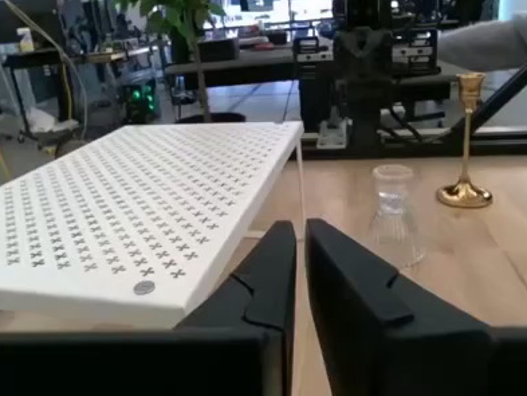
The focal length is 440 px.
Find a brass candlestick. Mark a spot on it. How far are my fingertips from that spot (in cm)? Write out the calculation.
Where the fingertips would meet: pixel (294, 234), depth ≈ 11.0 cm
Brass candlestick: pixel (460, 195), depth ≈ 54.9 cm
Ahead = object depth - fingertip depth = 54.9 - 11.0 = 43.9 cm
Right of the fingertips ≈ 25.2 cm
Down from the fingertips ≈ 2.7 cm
Distance = √(ahead² + right² + down²) = √(43.9² + 25.2² + 2.7²) = 50.7 cm
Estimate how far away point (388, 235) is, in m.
0.470
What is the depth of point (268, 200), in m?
0.612
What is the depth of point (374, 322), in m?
0.060
